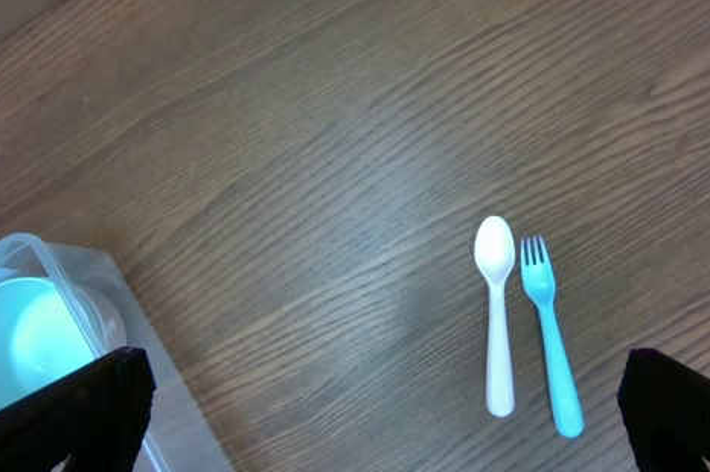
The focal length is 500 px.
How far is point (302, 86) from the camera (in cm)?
45.3
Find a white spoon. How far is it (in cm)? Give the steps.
Position in the image: (495, 242)
Edge pixels: (494, 216), (494, 414)
Size in the image = 414 - 216 = 198 px
Physical size ~ 15.8 cm
Depth = focal length * physical size / size in the image = 500 * 15.8 / 198 = 39.9 cm
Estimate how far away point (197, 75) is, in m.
0.465
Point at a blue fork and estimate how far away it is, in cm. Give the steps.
Position in the image: (537, 265)
Edge pixels: (528, 237), (574, 436)
Size in the image = sqrt((574 - 528)**2 + (436 - 237)**2) = 204 px
Physical size ~ 15.8 cm
Depth = focal length * physical size / size in the image = 500 * 15.8 / 204 = 38.7 cm
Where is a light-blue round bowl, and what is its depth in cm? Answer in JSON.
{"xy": [19, 347], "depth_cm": 42.1}
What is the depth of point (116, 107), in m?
0.470
